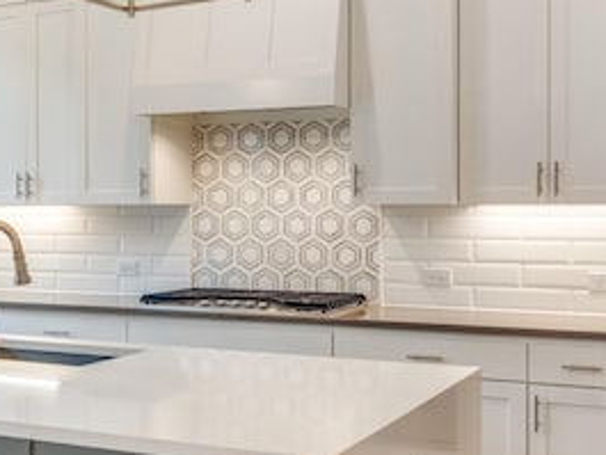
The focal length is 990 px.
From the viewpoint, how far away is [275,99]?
13.1ft

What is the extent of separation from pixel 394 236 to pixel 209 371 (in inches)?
80.0

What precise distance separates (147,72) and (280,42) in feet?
2.08

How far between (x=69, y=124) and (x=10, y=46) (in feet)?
1.77

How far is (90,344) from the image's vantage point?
110 inches

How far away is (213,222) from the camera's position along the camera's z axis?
467 centimetres

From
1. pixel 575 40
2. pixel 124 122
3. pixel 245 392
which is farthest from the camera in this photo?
pixel 124 122

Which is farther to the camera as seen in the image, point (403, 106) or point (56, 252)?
point (56, 252)

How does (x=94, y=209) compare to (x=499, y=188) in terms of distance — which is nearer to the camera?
(x=499, y=188)

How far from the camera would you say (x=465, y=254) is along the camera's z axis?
422 centimetres

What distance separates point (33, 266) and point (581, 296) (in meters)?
2.71

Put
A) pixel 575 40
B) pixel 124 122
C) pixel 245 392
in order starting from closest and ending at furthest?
pixel 245 392, pixel 575 40, pixel 124 122

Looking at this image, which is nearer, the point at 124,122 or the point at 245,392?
the point at 245,392

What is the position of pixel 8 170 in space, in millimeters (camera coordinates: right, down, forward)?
(-1454, -282, 4771)

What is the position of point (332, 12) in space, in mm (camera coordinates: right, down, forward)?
(113, -852, 3959)

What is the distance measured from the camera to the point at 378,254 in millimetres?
4349

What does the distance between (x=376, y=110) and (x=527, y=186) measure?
2.11ft

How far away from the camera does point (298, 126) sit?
4476 millimetres

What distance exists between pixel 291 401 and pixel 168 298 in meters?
2.34

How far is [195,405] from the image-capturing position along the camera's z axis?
1997mm

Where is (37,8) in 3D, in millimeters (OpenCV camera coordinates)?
(-1286, -1066, 4697)

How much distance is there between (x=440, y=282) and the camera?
426cm

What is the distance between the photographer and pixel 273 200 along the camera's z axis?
14.9ft
